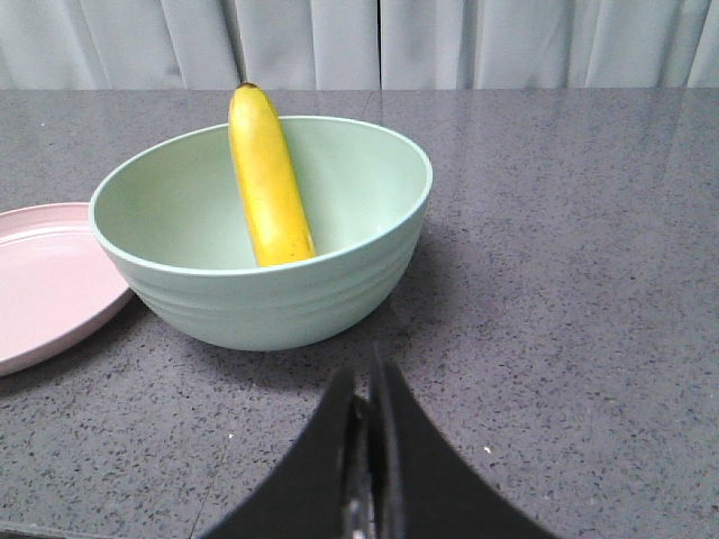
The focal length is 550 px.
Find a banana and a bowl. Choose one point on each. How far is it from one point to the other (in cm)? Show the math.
Banana: at (278, 225), depth ≈ 35.5 cm
Bowl: at (165, 210), depth ≈ 38.1 cm
Difference across the image ≈ 8.1 cm
Depth difference = 38.1 - 35.5 = 2.6 cm
Straight-line distance = sqrt(difference across the image^2 + depth difference^2) = sqrt(8.1^2 + 2.6^2) = 8.5 cm
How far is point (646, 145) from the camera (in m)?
0.56
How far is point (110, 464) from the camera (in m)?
0.28
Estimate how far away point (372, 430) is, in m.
0.10
